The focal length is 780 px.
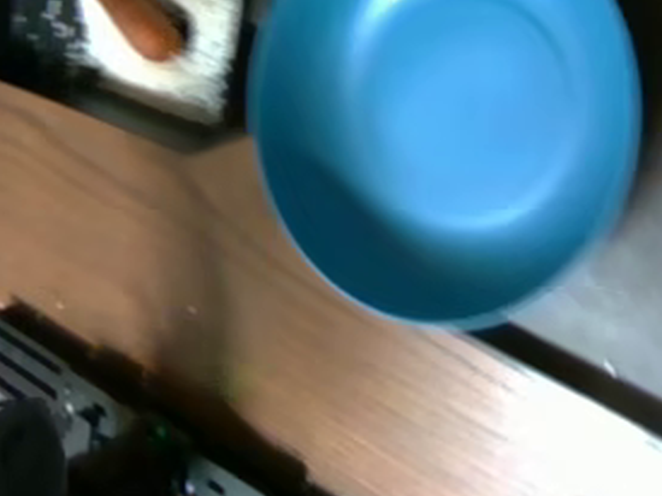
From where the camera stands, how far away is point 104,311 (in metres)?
0.59

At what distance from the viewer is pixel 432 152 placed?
405 millimetres

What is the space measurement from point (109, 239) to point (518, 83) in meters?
0.33

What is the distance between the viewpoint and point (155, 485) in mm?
522

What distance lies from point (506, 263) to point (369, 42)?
0.451ft

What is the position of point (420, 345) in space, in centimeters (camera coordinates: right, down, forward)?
(5.0, 5.3, 43.3)

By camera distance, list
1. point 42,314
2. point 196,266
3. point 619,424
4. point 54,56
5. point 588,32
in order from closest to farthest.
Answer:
point 588,32 → point 619,424 → point 196,266 → point 54,56 → point 42,314

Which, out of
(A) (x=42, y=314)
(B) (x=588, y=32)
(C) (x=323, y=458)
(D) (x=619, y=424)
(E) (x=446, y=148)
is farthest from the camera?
(A) (x=42, y=314)

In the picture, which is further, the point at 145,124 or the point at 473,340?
the point at 145,124

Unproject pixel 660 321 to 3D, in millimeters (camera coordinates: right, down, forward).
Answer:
(153, 34, 350)

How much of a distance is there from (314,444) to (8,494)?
0.41m

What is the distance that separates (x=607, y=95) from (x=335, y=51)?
0.15 metres

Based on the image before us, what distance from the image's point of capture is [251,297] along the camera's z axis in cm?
50.2

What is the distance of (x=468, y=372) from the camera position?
41.7cm

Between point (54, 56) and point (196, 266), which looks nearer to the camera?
point (196, 266)

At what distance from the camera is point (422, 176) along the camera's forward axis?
411 mm

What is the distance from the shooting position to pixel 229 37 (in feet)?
1.56

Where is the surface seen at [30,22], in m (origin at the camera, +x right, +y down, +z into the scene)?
(-0.218, -0.166, 0.585)

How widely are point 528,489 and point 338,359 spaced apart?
130mm

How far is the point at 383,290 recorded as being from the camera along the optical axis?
1.306ft

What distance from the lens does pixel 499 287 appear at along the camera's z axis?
373 mm

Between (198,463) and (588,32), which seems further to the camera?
(198,463)

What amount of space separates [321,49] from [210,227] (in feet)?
0.51
